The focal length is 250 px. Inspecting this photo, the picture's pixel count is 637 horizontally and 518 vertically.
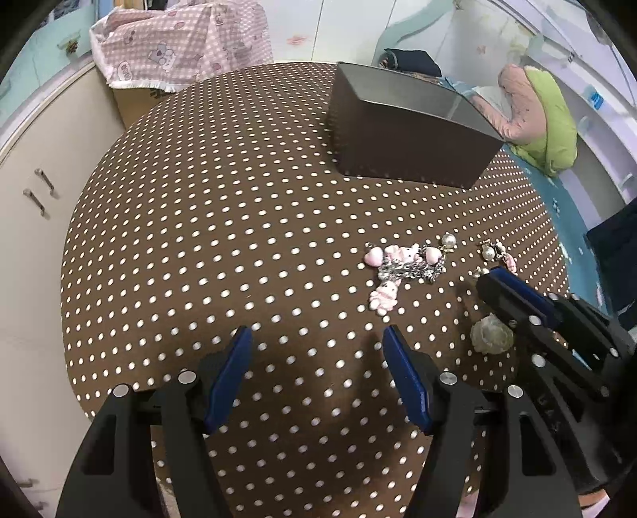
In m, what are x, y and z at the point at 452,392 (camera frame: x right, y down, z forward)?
(0.043, 0.041, 0.065)

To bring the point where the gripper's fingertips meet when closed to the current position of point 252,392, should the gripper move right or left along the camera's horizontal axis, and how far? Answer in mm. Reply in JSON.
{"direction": "left", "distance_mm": 35}

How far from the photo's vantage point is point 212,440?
0.096 m

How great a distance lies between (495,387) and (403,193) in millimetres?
167

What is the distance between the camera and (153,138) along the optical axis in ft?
0.621

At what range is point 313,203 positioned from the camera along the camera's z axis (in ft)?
0.559

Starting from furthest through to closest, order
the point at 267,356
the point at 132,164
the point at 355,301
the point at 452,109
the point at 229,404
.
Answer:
the point at 452,109, the point at 132,164, the point at 355,301, the point at 267,356, the point at 229,404

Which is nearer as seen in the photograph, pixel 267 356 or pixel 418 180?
pixel 267 356

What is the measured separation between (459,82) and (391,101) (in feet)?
5.463

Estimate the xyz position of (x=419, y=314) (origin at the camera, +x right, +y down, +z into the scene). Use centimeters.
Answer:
(6.2, 3.0, 14.4)

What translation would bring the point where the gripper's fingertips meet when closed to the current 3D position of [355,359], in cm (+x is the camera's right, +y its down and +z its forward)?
(2.0, 1.5, -0.3)

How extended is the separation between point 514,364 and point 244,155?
27.6 centimetres

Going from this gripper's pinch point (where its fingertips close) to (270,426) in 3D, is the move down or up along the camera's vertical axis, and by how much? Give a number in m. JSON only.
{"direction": "down", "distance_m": 0.047}

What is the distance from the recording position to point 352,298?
0.468ft

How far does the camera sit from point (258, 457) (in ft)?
0.316

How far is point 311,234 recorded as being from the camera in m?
0.158

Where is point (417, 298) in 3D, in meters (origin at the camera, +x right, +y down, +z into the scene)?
(0.062, 0.020, 0.148)

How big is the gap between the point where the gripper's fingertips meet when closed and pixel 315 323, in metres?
0.005

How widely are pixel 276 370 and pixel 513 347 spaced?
174mm

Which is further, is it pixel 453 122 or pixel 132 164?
pixel 132 164

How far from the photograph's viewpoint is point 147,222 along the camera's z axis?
0.146m

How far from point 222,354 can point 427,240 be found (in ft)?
0.508

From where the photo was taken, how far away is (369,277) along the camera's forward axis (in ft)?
0.493

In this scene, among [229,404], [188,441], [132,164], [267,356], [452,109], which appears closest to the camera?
[188,441]

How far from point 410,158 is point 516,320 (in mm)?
141

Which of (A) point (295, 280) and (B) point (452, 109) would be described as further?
(B) point (452, 109)

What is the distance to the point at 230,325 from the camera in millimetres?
126
